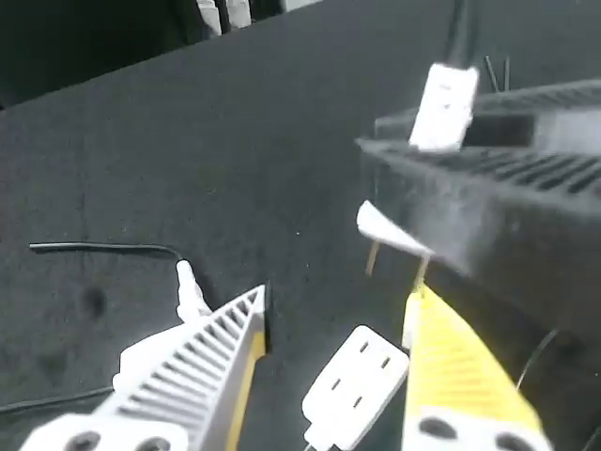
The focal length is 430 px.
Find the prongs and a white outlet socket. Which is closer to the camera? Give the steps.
Prongs: at (372, 256), depth ~ 25.5 cm
White outlet socket: at (357, 386), depth ~ 20.0 cm
Depths: 20.0 < 25.5
Closer: white outlet socket
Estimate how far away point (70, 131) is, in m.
0.367
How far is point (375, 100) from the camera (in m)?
0.332
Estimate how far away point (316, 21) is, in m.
0.404
